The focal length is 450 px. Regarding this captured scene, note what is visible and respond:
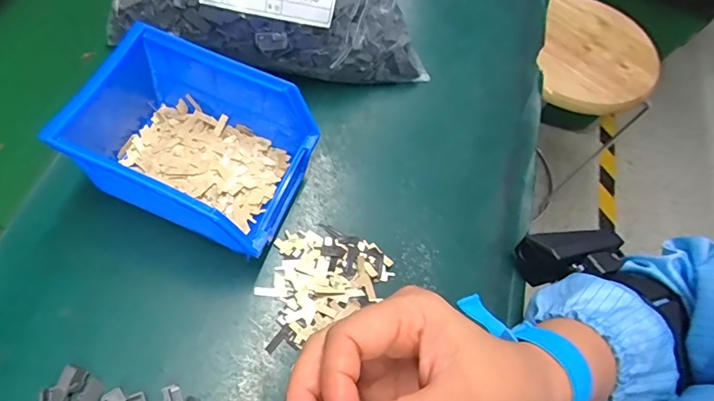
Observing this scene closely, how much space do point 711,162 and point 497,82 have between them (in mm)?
1354

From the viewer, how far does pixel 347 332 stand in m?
0.186

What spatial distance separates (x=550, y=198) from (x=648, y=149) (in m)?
0.372

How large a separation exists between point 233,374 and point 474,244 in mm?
202

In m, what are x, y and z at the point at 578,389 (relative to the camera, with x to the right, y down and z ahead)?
(0.101, 0.088, 0.219)

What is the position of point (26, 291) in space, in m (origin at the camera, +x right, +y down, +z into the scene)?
(-0.212, 0.058, 0.262)

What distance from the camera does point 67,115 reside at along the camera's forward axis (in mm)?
254

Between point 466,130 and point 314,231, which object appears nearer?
point 314,231

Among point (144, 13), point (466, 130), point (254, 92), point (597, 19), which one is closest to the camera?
point (254, 92)

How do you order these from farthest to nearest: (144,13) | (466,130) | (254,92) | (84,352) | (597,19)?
(597,19) → (466,130) → (144,13) → (254,92) → (84,352)

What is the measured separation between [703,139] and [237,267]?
1.611 meters

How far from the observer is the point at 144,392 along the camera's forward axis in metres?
0.249

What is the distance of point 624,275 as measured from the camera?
314mm

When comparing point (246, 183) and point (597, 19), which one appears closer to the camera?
point (246, 183)

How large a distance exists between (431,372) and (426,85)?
29.7 centimetres

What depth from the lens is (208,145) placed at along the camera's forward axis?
32.6 centimetres

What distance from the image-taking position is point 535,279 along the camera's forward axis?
1.104 ft

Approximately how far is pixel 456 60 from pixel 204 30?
234 millimetres

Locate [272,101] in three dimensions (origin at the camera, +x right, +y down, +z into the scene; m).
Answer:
(-0.059, -0.068, 0.310)

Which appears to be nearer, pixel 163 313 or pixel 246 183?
pixel 163 313

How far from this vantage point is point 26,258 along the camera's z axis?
272 millimetres

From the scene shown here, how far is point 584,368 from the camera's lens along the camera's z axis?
0.224 m

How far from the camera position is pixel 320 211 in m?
0.340
